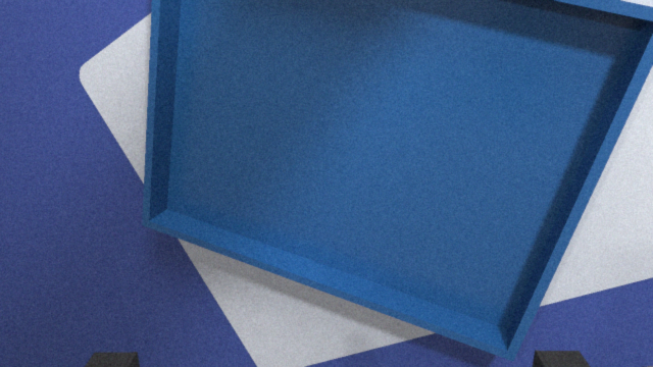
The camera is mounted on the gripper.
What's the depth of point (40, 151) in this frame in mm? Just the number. 397
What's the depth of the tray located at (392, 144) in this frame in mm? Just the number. 300
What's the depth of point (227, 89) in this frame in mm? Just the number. 322
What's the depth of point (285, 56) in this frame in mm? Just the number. 302
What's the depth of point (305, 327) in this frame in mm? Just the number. 375
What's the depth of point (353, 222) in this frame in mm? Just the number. 327
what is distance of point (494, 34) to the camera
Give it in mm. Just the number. 262
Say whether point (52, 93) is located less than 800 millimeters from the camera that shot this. yes
